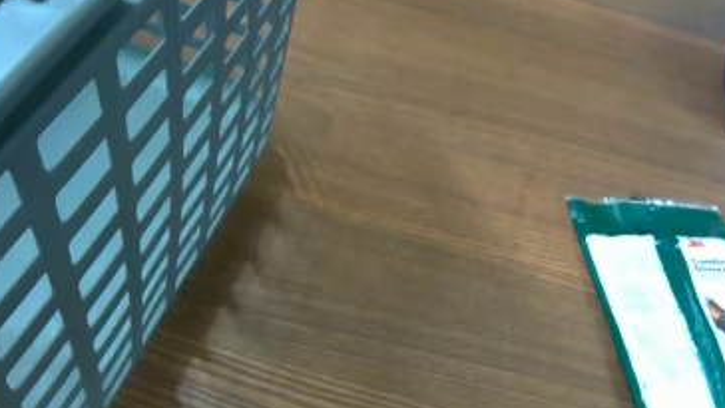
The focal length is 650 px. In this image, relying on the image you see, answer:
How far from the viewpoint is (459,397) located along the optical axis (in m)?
0.392

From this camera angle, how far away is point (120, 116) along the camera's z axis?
0.665 feet

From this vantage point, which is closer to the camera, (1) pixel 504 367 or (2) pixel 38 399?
(2) pixel 38 399

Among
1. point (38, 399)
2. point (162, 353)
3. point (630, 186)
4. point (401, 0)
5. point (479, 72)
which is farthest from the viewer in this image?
point (401, 0)

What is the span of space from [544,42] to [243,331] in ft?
1.389

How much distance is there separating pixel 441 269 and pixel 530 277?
66 mm

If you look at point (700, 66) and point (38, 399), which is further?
point (700, 66)

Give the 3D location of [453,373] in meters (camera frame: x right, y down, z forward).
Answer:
(0.057, 0.107, 0.401)

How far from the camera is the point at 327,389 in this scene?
0.383m

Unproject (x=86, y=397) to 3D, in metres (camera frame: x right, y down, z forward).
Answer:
(-0.128, 0.090, 0.300)

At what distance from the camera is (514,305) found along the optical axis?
0.441 meters

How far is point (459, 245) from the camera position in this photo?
0.465 metres

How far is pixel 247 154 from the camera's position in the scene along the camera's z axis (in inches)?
16.02

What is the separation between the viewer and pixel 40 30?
14.3 cm

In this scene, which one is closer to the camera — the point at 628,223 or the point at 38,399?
the point at 38,399

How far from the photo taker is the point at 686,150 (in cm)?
57.1

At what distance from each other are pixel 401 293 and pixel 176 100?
0.232 meters

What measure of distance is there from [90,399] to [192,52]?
0.173 meters

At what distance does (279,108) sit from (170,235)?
8.99 inches

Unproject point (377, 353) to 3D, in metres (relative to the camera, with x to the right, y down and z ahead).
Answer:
(0.010, 0.094, 0.403)

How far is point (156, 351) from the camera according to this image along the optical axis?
1.259 ft

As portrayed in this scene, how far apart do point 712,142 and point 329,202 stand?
366 mm

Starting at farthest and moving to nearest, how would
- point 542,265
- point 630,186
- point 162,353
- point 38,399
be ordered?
point 630,186
point 542,265
point 162,353
point 38,399
